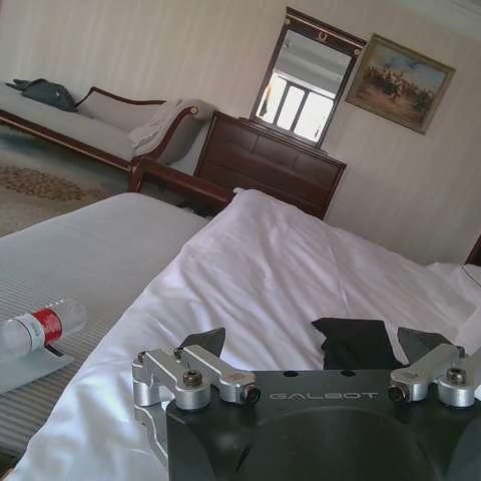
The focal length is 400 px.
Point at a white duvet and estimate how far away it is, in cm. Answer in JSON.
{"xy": [267, 270], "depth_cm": 94.6}
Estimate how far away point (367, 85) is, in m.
3.497
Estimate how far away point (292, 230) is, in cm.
138.6
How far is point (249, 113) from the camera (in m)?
3.571
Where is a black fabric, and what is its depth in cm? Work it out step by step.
Position in the image: (42, 90)
Edge pixels: (13, 80), (73, 101)
Span in pixels = √((73 − 13)² + (101 − 80)²) = 64 px
True span ≈ 53.6 cm
Distance = focal length × true span ÷ span in pixels = 400 × 53.6 ÷ 64 = 335.0 cm
